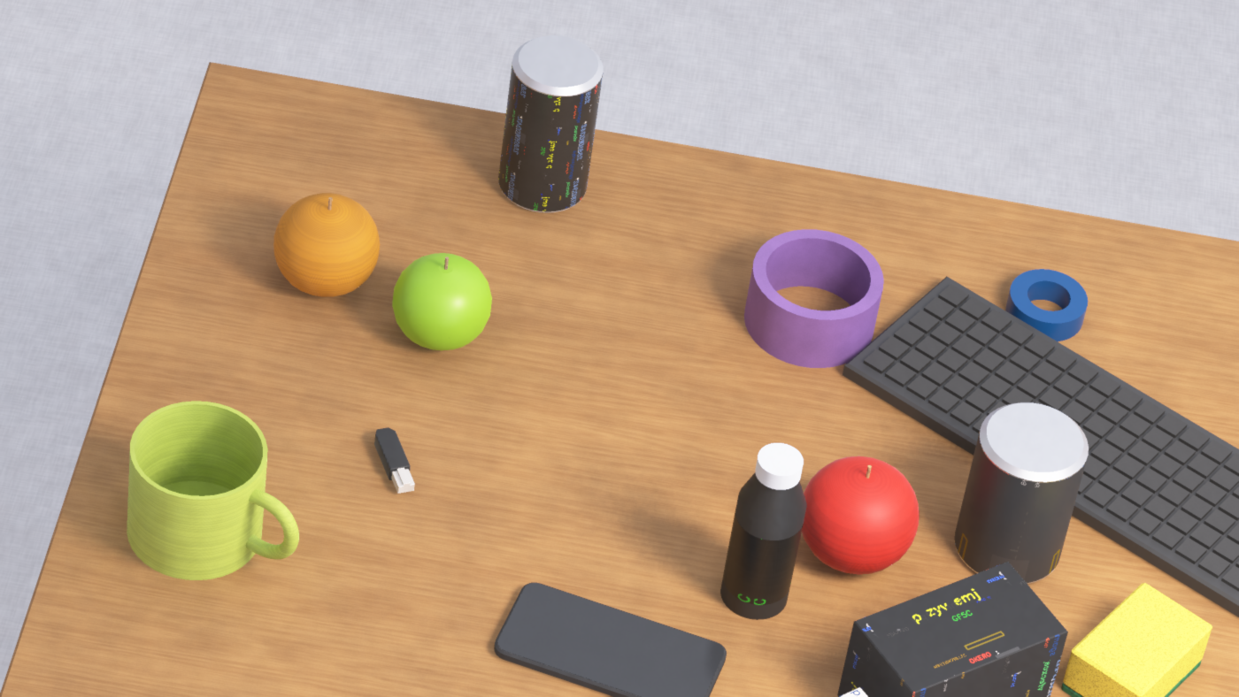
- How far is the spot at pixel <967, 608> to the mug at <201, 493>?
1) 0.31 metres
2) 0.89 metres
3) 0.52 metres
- 3) 0.52 metres
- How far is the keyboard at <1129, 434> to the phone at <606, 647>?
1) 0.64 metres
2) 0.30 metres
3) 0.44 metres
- 3) 0.44 metres
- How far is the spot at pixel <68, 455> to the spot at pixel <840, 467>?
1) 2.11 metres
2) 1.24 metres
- 2) 1.24 metres
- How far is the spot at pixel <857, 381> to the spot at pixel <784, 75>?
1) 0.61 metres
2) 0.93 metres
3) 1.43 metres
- 3) 1.43 metres
